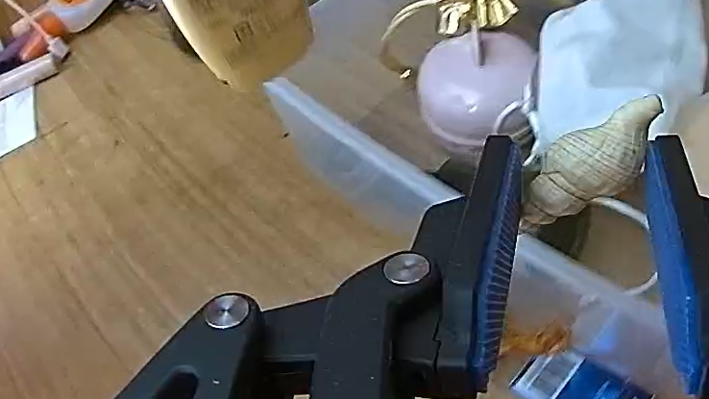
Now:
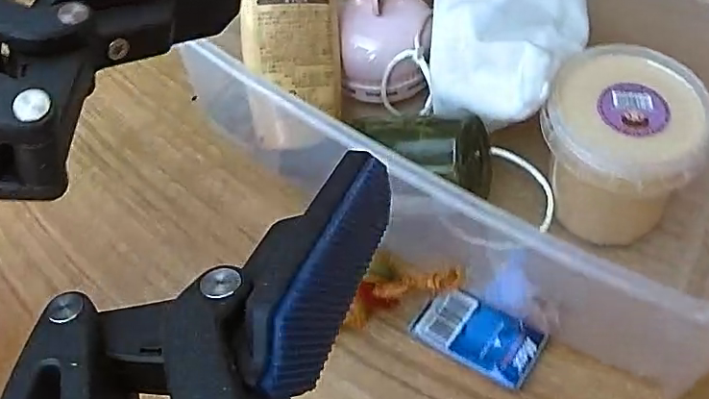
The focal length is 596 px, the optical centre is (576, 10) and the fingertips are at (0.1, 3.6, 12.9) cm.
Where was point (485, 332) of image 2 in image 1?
[589, 391]
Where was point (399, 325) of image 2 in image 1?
[500, 381]
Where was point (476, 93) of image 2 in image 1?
[587, 142]
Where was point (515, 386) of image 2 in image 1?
out of view
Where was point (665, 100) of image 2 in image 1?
out of view
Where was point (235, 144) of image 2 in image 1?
[329, 185]
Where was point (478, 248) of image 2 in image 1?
[587, 304]
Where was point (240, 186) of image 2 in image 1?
[334, 228]
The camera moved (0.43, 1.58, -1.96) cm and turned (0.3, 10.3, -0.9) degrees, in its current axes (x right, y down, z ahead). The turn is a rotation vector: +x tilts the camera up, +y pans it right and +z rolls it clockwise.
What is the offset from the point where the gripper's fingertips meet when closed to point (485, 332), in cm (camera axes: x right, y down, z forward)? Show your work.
In image 1: (589, 391)
Lens distortion: too large to triangulate
Depth ~ 20.1 cm
Right of the camera ~ -3.5 cm
Down from the camera ~ 12.2 cm
From the fingertips = (right, down, depth) - fingertips = (-3.5, 12.2, 20.1) - (0.1, 3.6, 12.9) = (-3.6, 8.6, 7.2) cm
Would the fingertips close on that exact spot? no
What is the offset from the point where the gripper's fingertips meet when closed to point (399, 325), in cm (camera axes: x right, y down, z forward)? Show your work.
In image 1: (500, 381)
Lens distortion: too large to triangulate
Depth ~ 20.1 cm
Right of the camera ~ -6.9 cm
Down from the camera ~ 12.2 cm
From the fingertips = (right, down, depth) - fingertips = (-6.9, 12.2, 20.1) - (0.1, 3.6, 12.9) = (-7.0, 8.6, 7.2) cm
Would the fingertips close on that exact spot? no
